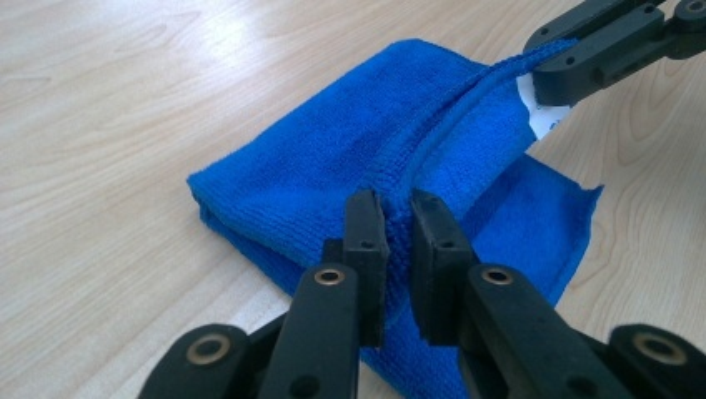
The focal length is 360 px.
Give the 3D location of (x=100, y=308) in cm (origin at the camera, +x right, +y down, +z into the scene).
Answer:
(-10.0, 4.3, 14.2)

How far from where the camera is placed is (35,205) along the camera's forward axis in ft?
0.527

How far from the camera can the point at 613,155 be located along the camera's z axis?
221 mm

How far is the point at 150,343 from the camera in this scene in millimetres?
138

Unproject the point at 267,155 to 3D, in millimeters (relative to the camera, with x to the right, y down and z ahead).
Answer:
(-39, -20, 162)

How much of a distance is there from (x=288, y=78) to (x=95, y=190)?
0.120 metres

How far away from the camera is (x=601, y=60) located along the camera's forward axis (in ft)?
0.416

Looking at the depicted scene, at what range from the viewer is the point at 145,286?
14.8 centimetres

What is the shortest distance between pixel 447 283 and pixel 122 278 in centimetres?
13.9

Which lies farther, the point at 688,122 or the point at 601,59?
the point at 688,122

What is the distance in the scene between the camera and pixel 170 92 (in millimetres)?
205

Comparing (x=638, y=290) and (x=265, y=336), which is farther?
(x=638, y=290)

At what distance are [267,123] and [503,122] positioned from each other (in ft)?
0.411

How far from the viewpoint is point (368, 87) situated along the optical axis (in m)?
0.190

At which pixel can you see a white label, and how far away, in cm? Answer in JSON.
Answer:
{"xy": [540, 117], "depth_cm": 14.5}

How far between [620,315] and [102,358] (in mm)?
220

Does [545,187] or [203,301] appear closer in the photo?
[203,301]

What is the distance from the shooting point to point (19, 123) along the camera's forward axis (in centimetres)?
18.2
